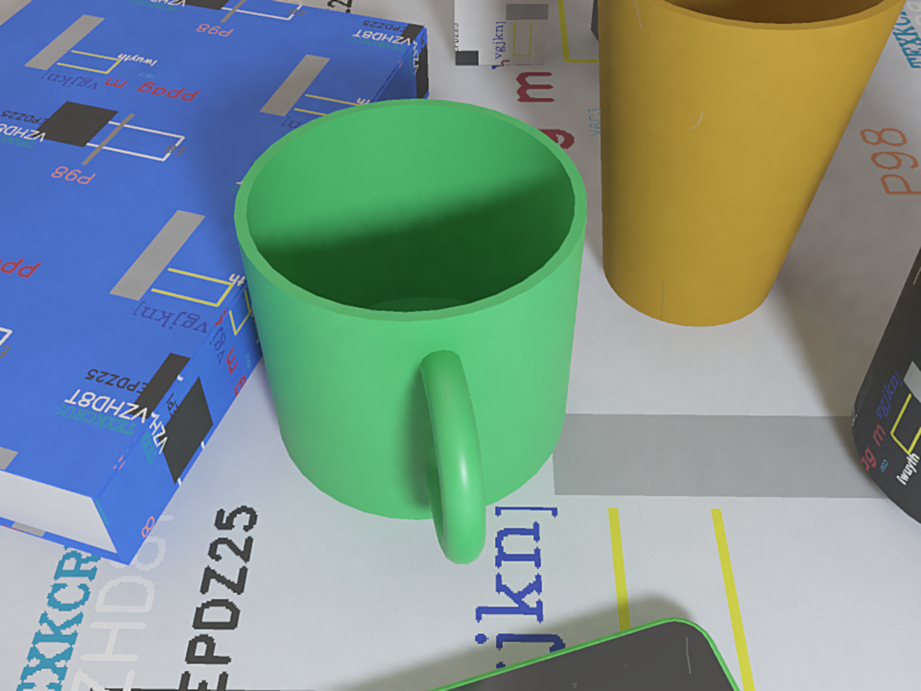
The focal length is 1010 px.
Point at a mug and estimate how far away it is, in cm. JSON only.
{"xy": [416, 247], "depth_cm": 32.4}
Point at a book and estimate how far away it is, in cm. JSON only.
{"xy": [145, 233], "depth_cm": 32.0}
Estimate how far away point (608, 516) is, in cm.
28.4
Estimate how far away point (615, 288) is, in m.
0.345
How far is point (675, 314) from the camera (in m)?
0.332
